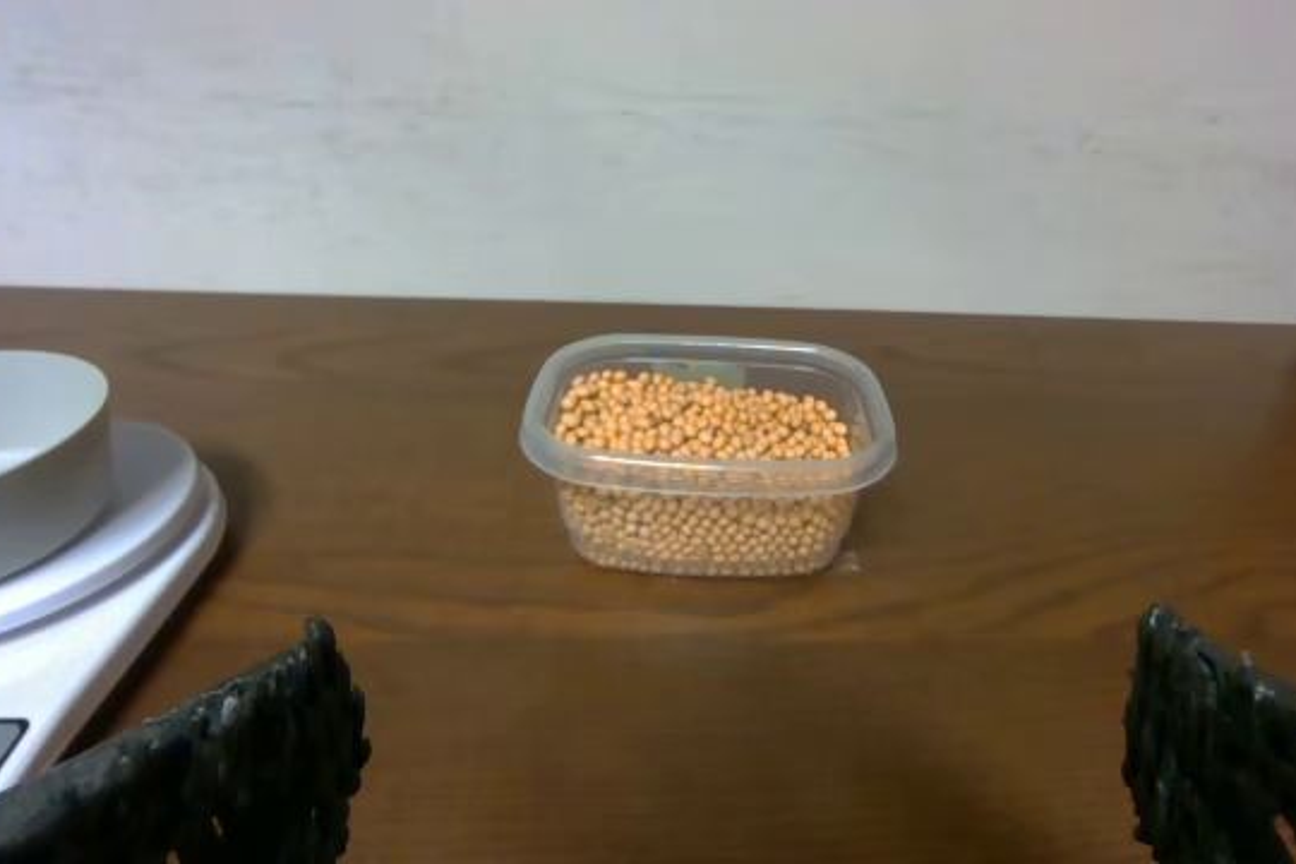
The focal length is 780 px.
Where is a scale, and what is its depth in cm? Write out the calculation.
Location: (68, 620)
Opposite edges: (16, 574), (130, 662)
Size in the image = sqrt((130 - 16)**2 + (662 - 574)**2) = 144 px
Actual size ~ 4.8 cm
Distance = focal length * actual size / size in the image = 780 * 4.8 / 144 = 26.0 cm
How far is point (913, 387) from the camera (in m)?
0.529
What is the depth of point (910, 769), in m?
0.274
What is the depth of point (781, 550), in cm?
34.0
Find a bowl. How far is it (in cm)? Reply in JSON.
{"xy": [46, 382], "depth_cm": 32.0}
